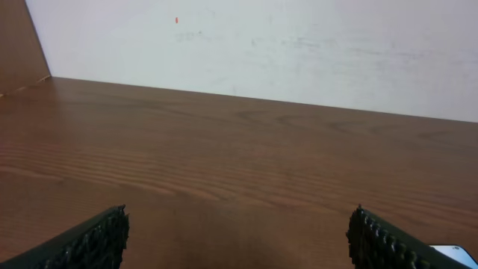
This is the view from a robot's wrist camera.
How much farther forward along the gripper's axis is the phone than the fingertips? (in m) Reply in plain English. To be level with the phone, the gripper must still advance 0.108 metres.
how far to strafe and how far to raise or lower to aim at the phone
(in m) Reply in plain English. To face the phone head-on, the hand should translate 0.242 metres right and 0.163 metres down.
